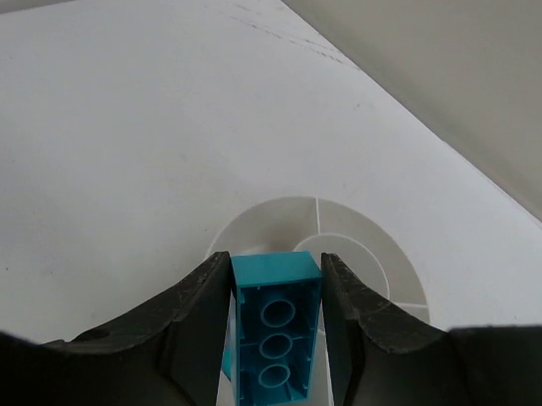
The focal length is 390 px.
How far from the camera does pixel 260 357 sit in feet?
0.481

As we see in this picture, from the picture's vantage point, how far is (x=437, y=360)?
0.037 m

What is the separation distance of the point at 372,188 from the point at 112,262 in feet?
0.879

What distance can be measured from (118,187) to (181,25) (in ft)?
0.823

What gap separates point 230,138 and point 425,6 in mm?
294

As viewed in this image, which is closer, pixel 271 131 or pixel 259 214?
pixel 259 214

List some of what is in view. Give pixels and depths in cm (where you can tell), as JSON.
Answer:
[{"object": "teal lego brick", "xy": [277, 316], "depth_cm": 13.9}, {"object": "round white divided dish", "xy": [366, 243]}]

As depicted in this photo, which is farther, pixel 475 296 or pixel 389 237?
pixel 475 296

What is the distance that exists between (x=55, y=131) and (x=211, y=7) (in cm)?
28.0

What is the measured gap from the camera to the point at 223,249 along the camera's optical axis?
25.3 centimetres

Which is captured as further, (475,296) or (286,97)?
(286,97)

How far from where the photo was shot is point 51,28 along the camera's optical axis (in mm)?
428

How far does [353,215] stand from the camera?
27.4cm

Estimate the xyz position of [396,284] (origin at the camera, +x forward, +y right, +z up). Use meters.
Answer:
(0.262, 0.086, -0.056)

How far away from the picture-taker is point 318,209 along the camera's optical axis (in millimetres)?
274

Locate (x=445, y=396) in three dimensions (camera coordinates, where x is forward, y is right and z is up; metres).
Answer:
(0.035, 0.016, -0.018)

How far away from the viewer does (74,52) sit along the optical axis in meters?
0.418

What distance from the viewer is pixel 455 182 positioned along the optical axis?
46.4 centimetres
